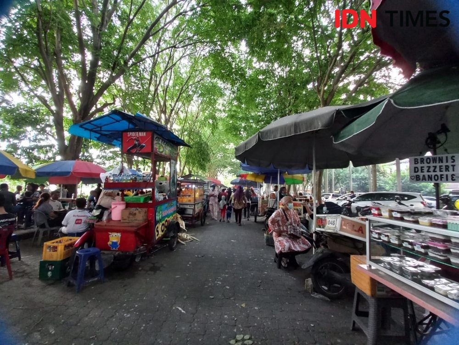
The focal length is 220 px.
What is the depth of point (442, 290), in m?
1.666
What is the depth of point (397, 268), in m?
2.148
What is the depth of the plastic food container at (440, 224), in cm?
172.9
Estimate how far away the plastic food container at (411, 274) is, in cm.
197.8
